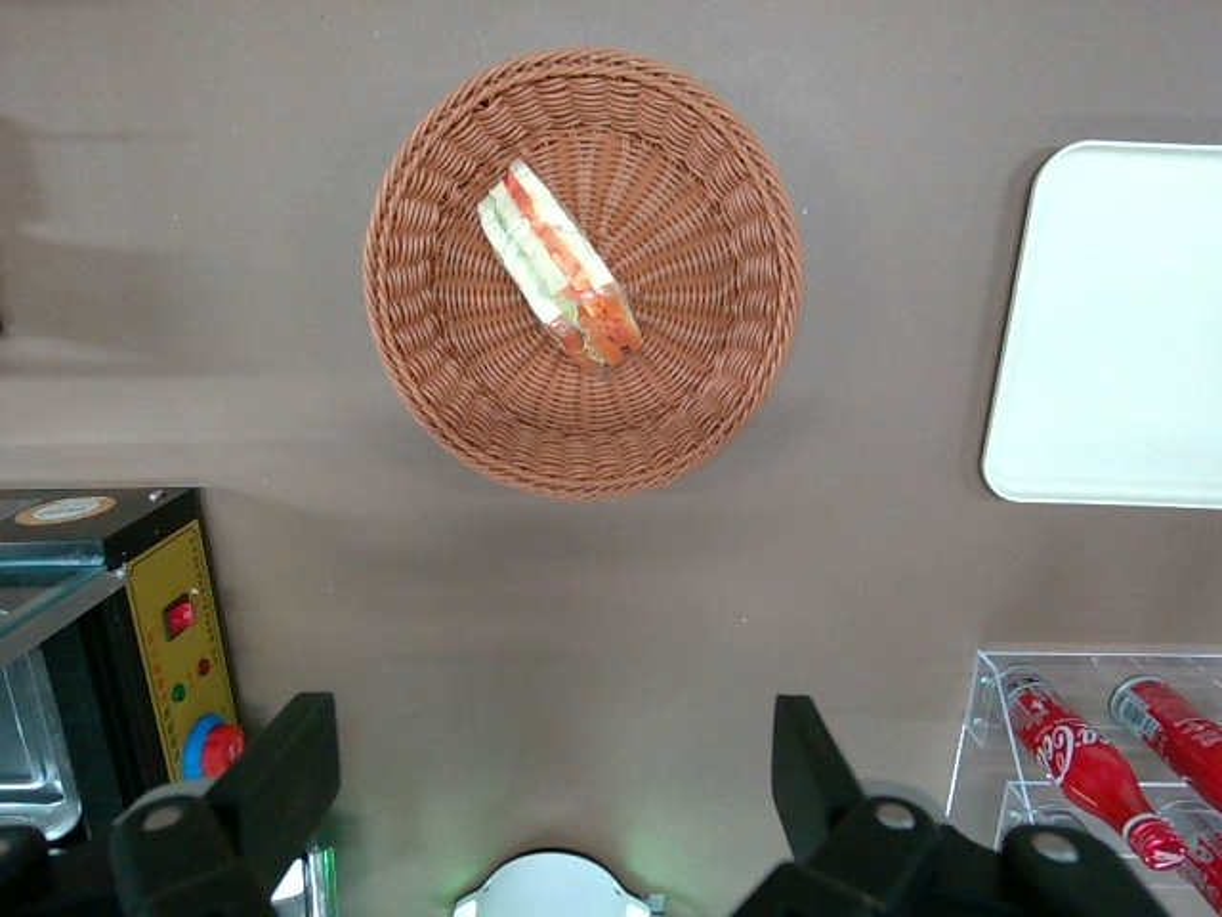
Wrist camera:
Width-wise, the round reddish-brown wicker basket at pixel column 440, row 383 comes in at 0.291 metres.
The estimated depth of the round reddish-brown wicker basket at pixel column 440, row 383 from the camera is 0.536 metres.
The sandwich at pixel column 554, row 268 and the cream tray at pixel column 1127, row 323 differ in depth, and the closer of them is the sandwich.
